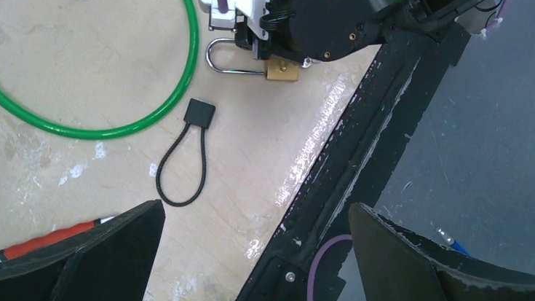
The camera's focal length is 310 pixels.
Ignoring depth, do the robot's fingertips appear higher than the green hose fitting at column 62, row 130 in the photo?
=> no
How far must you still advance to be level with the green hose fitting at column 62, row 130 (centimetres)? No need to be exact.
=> roughly 19 centimetres
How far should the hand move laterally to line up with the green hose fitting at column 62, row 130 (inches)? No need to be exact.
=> 9 inches to the left
